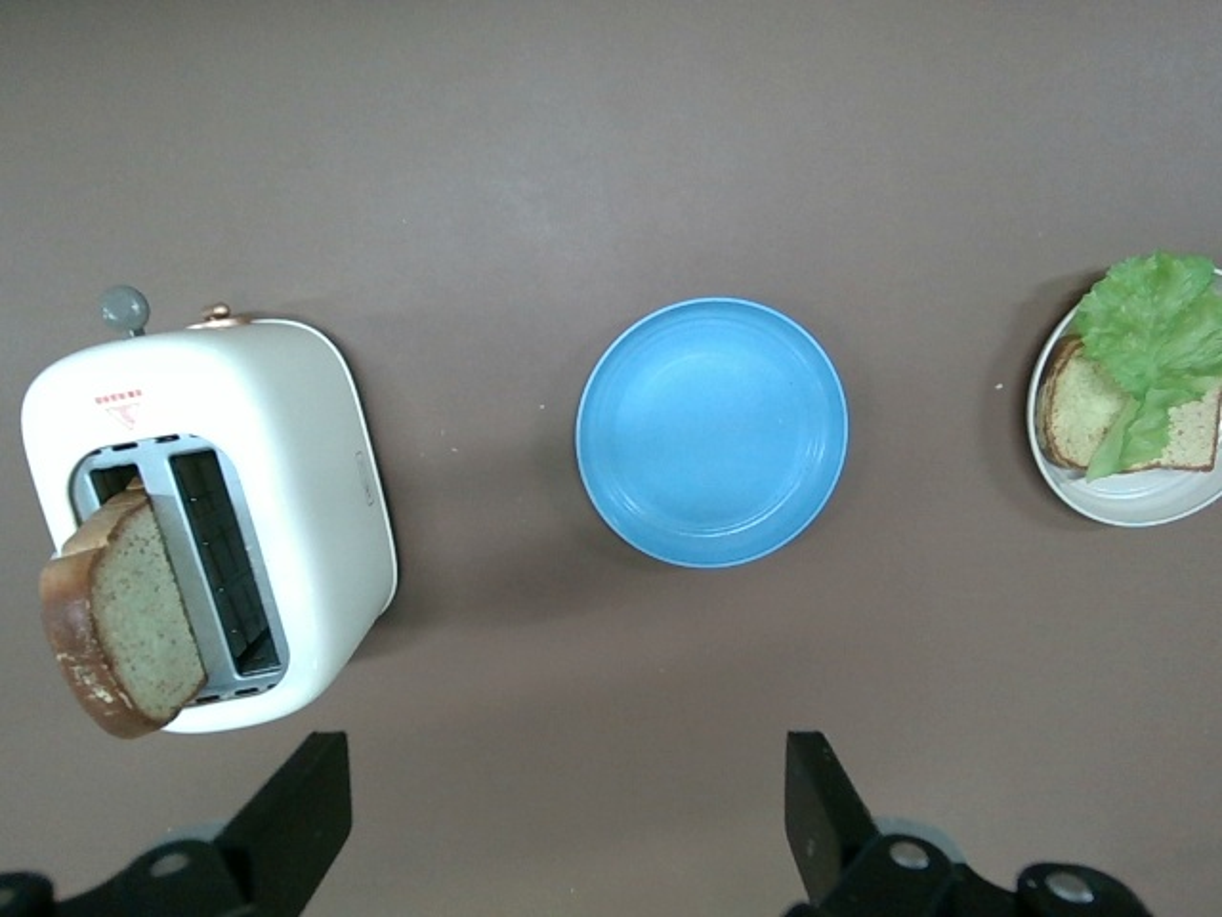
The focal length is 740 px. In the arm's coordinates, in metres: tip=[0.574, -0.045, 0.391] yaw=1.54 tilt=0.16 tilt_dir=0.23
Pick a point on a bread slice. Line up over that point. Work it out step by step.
Bread slice: at (117, 621)
Where the gripper would land: (580, 426)
Offset right in the image: about -0.216 m
Offset up in the image: about -0.050 m
Image right, in the arm's axes = (cos(yaw), sin(yaw)) = (cos(1.54), sin(1.54)) = (0.031, 1.000)
Image up, in the arm's axes = (-sin(yaw), cos(yaw)) = (-1.000, 0.031)
Move = offset right * image right + offset up * image up = -0.216 * (0.031, 1.000) + (-0.050) * (-1.000, 0.031) = (0.043, -0.218) m
New position = tip + move = (0.574, -0.045) + (0.043, -0.218) = (0.617, -0.263) m
Length of the move = sqrt(0.043^2 + (-0.218)^2) = 0.222 m
Lined up before the move (within 0.02 m)? 0.222 >= 0.02, so no
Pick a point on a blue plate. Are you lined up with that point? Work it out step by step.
Blue plate: at (711, 415)
Where the gripper would land: (580, 426)
Offset right in the image: about 0.097 m
Offset up in the image: about 0.001 m
Image right, in the arm's axes = (cos(yaw), sin(yaw)) = (cos(1.54), sin(1.54)) = (0.031, 1.000)
Image up, in the arm's axes = (-sin(yaw), cos(yaw)) = (-1.000, 0.031)
Move = offset right * image right + offset up * image up = 0.097 * (0.031, 1.000) + 0.001 * (-1.000, 0.031) = (0.002, 0.097) m
New position = tip + move = (0.574, -0.045) + (0.002, 0.097) = (0.576, 0.052) m
Length of the move = sqrt(0.002^2 + 0.097^2) = 0.097 m
Lined up (within 0.02 m)? 0.097 >= 0.02, so no
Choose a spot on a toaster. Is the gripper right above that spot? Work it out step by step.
Toaster: at (231, 411)
Where the gripper would land: (580, 426)
Offset right in the image: about -0.177 m
Offset up in the image: about 0.038 m
Image right, in the arm's axes = (cos(yaw), sin(yaw)) = (cos(1.54), sin(1.54)) = (0.031, 1.000)
Image up, in the arm's axes = (-sin(yaw), cos(yaw)) = (-1.000, 0.031)
Move = offset right * image right + offset up * image up = -0.177 * (0.031, 1.000) + 0.038 * (-1.000, 0.031) = (-0.043, -0.176) m
New position = tip + move = (0.574, -0.045) + (-0.043, -0.176) = (0.531, -0.221) m
Length of the move = sqrt((-0.043)^2 + (-0.176)^2) = 0.181 m
Lined up (within 0.02 m)? 0.181 >= 0.02, so no
